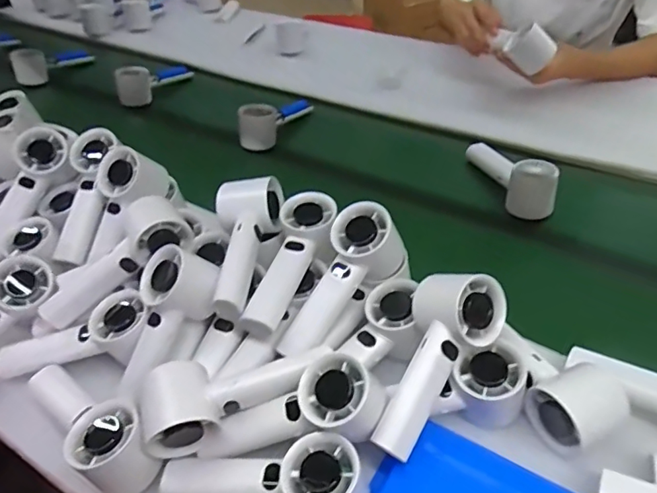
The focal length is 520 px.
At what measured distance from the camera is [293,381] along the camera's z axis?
1.374ft

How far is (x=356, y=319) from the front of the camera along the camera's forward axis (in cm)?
49.7

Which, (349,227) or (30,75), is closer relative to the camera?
(349,227)

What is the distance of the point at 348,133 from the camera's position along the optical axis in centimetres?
84.6

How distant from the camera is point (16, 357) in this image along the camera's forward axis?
0.497 meters

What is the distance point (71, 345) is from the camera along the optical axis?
0.487 meters

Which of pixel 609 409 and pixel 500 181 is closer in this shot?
pixel 609 409

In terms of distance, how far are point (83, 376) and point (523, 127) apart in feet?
2.697

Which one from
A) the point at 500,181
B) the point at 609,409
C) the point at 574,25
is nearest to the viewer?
the point at 609,409

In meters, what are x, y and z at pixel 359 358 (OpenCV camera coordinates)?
(0.028, 0.098, 0.454)

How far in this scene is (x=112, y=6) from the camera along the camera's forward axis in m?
1.385

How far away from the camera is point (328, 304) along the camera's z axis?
0.468 m

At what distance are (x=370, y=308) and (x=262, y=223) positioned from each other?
137 mm

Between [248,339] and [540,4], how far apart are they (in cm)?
97.5

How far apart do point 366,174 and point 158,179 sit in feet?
1.146

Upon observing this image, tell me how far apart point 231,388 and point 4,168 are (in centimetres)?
46.0

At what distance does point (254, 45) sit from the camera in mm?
1156

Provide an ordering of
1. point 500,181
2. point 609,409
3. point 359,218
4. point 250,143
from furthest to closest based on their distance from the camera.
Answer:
point 250,143
point 500,181
point 359,218
point 609,409

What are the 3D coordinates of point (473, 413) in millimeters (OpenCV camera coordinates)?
(121, 140, 434)

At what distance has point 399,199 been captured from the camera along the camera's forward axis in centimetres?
81.7

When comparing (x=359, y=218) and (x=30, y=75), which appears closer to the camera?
(x=359, y=218)

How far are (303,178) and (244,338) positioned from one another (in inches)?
16.85

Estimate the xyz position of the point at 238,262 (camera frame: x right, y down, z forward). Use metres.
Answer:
(-0.084, 0.015, 0.483)
